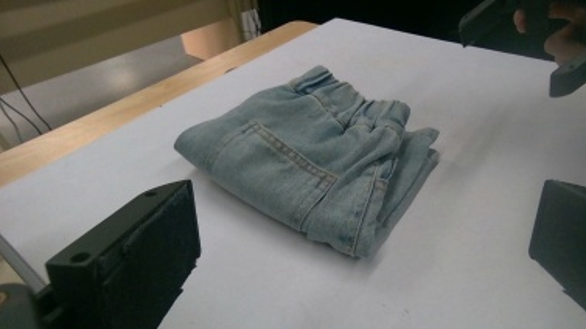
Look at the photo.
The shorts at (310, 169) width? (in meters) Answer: 0.174
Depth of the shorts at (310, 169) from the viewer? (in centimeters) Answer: 26.7
